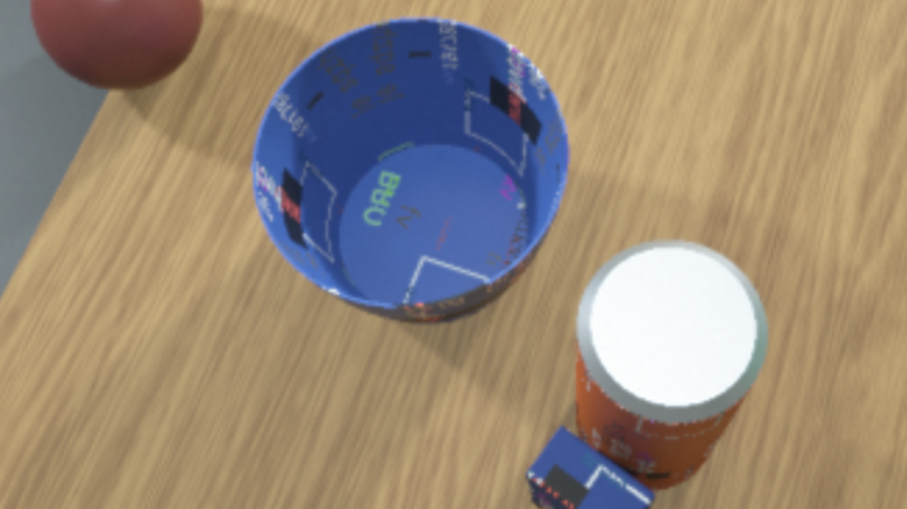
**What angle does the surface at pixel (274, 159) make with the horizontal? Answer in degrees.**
82

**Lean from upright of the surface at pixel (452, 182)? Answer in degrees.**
90

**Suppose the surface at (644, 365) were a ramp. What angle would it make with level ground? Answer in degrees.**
0

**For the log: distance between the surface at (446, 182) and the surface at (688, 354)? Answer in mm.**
190

